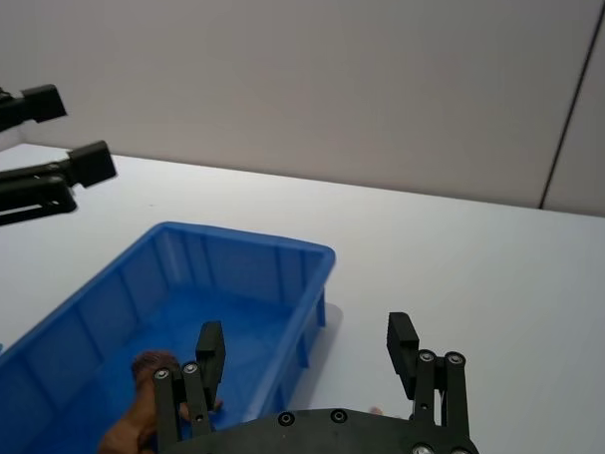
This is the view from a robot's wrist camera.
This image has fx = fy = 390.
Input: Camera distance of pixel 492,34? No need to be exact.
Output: 0.41 m
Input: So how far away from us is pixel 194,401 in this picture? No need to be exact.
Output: 0.12 m
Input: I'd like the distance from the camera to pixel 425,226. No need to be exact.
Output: 0.47 m
